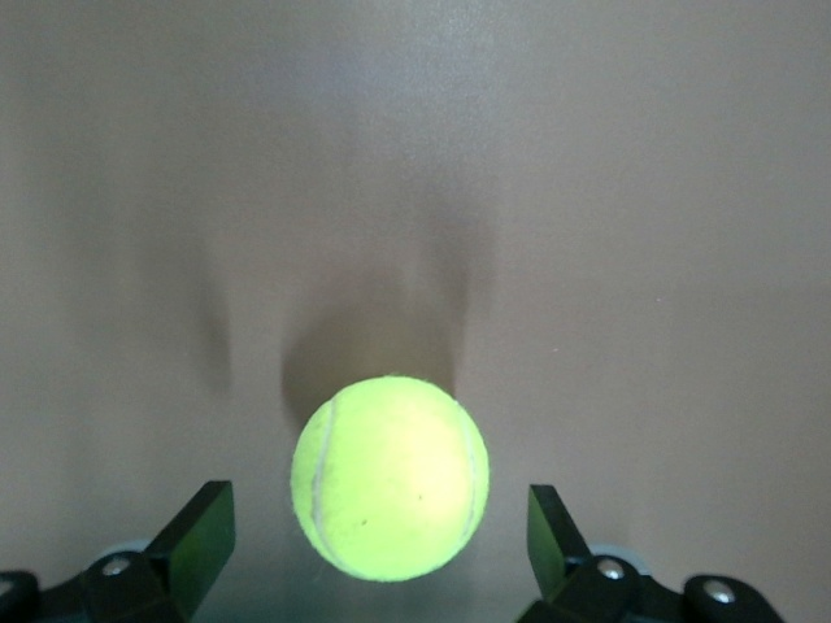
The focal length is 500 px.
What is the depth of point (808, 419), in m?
0.230
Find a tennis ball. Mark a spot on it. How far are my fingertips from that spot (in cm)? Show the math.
Where the fingertips would meet: pixel (385, 496), depth ≈ 16.4 cm
Tennis ball: pixel (391, 457), depth ≈ 14.2 cm
Ahead = object depth − fingertip depth = 14.2 − 16.4 = -2.2 cm
Right of the fingertips ≈ 0.3 cm
Down from the fingertips ≈ -1.9 cm
Total distance = √(ahead² + right² + down²) = √((-2.2)² + 0.3² + (-1.9)²) = 2.9 cm
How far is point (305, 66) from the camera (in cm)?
17.6
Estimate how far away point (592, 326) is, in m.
0.207
